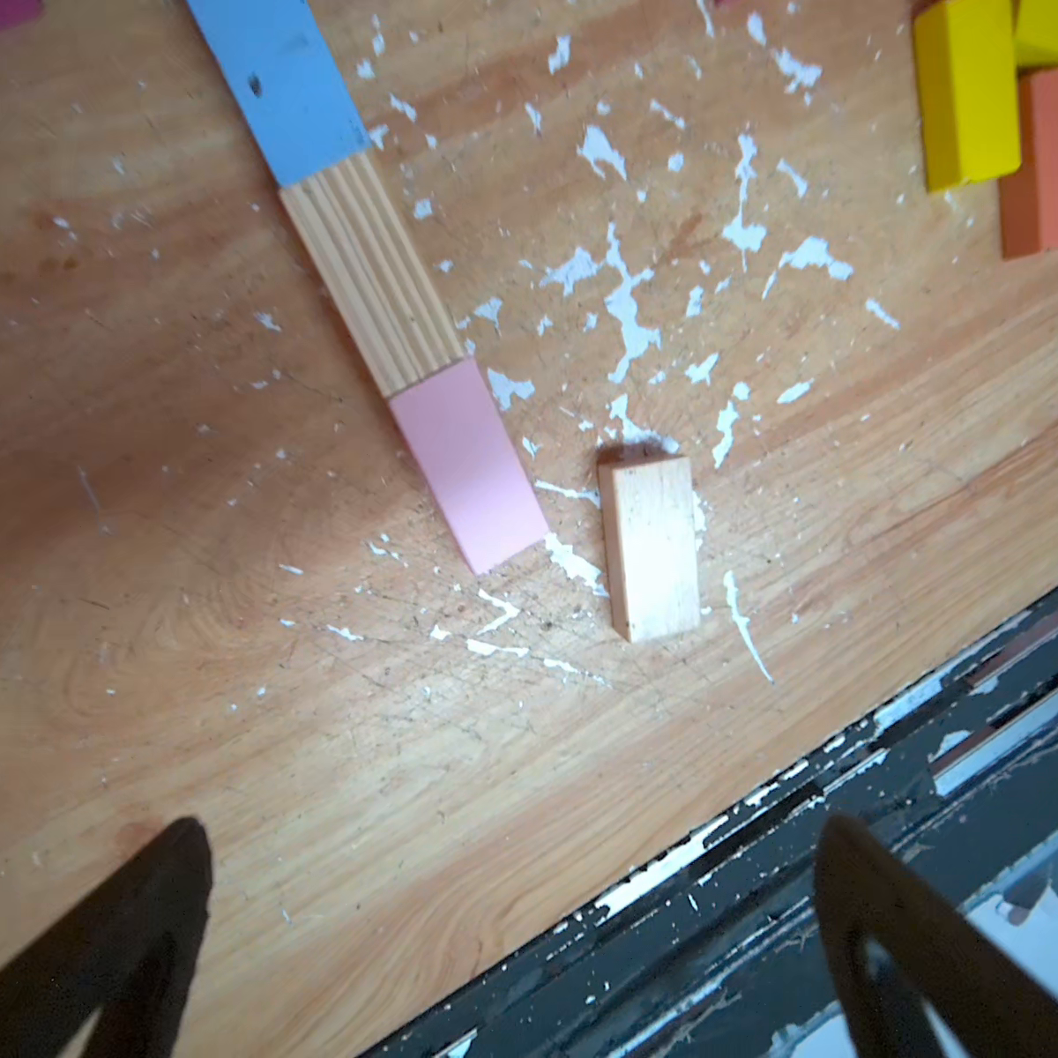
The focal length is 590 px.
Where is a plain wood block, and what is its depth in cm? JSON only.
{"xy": [651, 575], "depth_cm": 20.8}
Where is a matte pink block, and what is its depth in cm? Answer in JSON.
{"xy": [444, 413], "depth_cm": 18.2}
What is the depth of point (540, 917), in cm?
23.4
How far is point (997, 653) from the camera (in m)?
0.276
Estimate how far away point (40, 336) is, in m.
0.166
